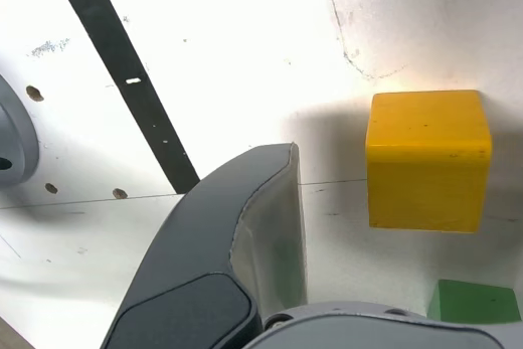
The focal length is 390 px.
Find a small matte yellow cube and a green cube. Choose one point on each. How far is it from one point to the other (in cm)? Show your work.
Small matte yellow cube: at (427, 138), depth: about 13.2 cm
Green cube: at (459, 303), depth: about 21.1 cm
Gap across the image: about 9.1 cm
Depth gap = 21.1 - 13.2 = 7.9 cm
Distance = sqrt(gap across the image^2 + depth gap^2) = sqrt(9.1^2 + 7.9^2) = 12.1 cm
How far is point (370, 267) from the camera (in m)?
0.228
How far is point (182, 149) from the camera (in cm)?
20.6
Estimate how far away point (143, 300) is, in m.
0.072
